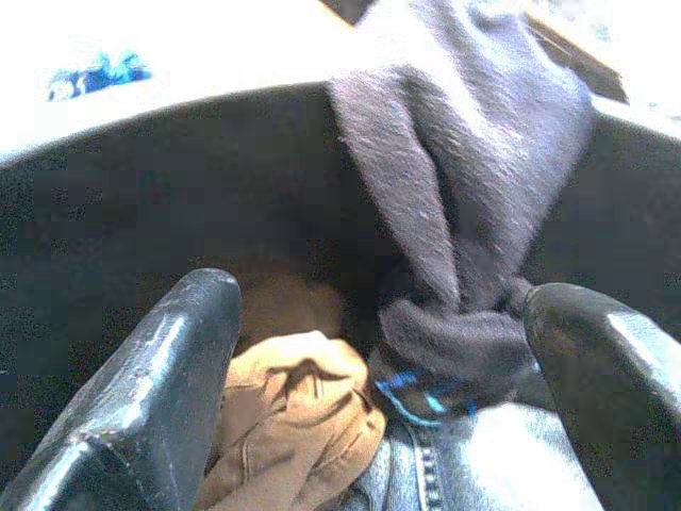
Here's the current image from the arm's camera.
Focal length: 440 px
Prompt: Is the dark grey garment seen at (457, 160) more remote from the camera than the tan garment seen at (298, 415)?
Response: no

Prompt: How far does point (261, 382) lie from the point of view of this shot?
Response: ~18.8 cm

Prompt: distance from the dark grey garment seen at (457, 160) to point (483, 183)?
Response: ~1.0 cm

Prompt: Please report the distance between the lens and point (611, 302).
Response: ~7.8 cm

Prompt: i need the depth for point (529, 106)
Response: ~12.8 cm

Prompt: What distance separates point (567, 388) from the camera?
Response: ~8.4 cm

